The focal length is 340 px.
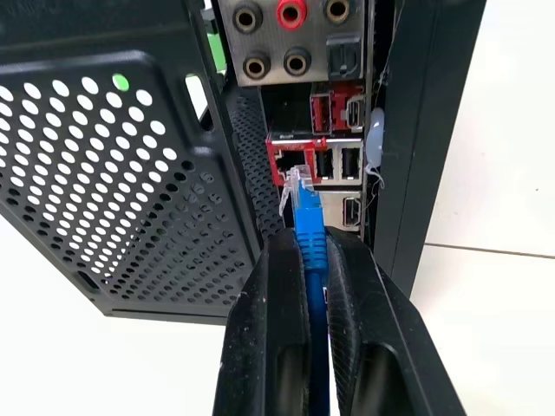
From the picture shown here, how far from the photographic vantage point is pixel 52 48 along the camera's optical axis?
0.100 meters

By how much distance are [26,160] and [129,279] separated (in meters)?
0.084

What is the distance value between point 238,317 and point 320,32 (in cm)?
7.7

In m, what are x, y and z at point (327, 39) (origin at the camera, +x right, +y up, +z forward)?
(0.015, 0.047, 0.094)

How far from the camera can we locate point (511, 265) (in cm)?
20.2

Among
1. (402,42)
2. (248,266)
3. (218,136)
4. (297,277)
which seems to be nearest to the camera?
(297,277)

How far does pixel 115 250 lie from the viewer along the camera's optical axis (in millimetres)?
172

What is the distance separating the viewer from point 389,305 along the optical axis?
65 millimetres

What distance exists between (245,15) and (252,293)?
0.241ft

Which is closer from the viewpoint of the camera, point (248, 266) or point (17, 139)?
point (17, 139)

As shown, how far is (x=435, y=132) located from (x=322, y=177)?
0.041 m

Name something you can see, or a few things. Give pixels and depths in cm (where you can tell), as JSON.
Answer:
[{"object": "red-framed port", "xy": [290, 159], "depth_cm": 12.6}, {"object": "blue ethernet cable", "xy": [311, 243]}, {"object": "square mesh vent", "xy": [114, 182]}]

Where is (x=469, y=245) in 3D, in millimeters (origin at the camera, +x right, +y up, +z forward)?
(121, -23, 209)

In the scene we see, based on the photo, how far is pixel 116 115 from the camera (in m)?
0.113

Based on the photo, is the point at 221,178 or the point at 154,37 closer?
the point at 154,37

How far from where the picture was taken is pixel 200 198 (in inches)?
5.39

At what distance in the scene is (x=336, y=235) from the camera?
3.36 inches

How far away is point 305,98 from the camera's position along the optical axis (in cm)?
12.1
